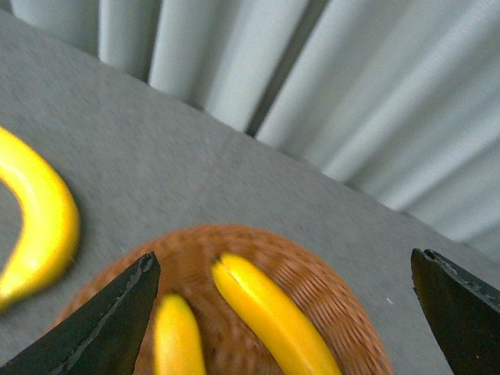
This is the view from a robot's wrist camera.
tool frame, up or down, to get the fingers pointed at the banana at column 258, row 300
down
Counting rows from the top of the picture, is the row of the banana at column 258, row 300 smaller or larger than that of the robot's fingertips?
larger
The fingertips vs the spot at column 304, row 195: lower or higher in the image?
lower
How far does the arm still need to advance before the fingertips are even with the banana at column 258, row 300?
10.7 centimeters
